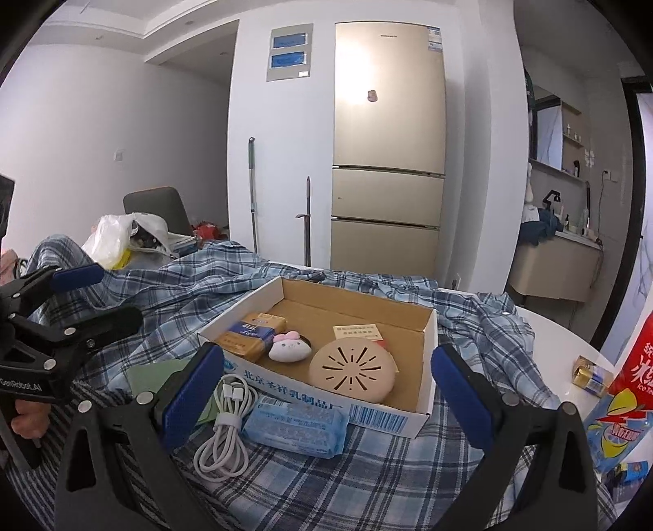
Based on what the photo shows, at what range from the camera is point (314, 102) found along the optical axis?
140.7cm

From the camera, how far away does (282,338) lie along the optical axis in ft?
0.90

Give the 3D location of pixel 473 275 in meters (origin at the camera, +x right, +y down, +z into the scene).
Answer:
(0.804, 0.012, 1.201)

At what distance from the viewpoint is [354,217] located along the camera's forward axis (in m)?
1.16

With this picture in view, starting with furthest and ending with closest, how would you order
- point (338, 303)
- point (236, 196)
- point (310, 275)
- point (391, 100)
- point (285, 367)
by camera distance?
point (236, 196), point (391, 100), point (310, 275), point (338, 303), point (285, 367)

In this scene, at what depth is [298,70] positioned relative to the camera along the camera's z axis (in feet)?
4.35

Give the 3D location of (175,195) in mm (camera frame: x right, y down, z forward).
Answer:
(-704, -365, 987)

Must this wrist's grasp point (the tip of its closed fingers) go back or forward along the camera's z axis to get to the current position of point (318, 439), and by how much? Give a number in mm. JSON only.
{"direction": "forward", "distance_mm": 33}

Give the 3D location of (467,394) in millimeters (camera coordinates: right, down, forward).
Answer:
(50, 43, 71)

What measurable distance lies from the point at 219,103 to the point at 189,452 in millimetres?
4002

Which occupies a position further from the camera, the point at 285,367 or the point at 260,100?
the point at 260,100

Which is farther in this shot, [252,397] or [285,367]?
[285,367]

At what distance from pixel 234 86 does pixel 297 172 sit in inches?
36.19

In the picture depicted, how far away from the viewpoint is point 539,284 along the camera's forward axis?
108.5 centimetres

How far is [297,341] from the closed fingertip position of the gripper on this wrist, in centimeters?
15.2

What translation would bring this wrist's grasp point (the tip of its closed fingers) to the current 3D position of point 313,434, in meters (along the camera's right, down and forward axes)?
(-0.011, 0.089, 0.036)

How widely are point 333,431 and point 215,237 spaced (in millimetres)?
3097

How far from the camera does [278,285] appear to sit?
389 millimetres

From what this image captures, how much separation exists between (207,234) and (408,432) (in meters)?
3.09

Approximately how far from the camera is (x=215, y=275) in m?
0.45

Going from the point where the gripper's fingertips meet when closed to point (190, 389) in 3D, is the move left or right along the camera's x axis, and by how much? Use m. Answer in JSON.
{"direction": "left", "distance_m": 0.049}

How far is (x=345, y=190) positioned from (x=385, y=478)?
3.694 ft

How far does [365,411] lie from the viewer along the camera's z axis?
0.18 meters

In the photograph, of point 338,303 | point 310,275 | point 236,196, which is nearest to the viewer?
point 338,303

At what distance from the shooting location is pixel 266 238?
1.87 metres

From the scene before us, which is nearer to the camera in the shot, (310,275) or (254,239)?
(310,275)
